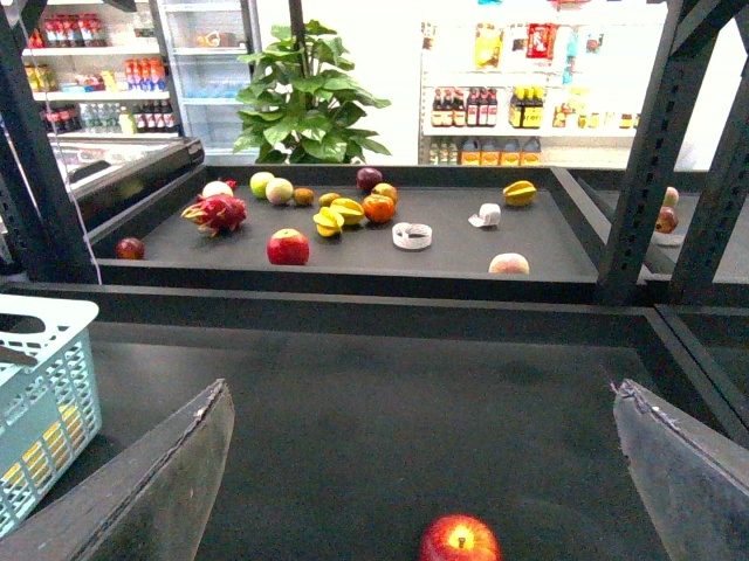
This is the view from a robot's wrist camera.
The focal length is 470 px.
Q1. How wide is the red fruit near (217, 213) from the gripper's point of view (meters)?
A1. 0.094 meters

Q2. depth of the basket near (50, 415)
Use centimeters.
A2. 53.7 centimeters

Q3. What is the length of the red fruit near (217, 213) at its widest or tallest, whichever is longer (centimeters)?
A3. 14.2 centimeters

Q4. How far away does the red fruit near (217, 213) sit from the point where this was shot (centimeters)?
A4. 121.0 centimeters

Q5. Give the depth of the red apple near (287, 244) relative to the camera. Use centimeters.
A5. 103.8 centimeters

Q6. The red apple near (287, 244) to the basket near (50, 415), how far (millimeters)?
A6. 586 millimeters

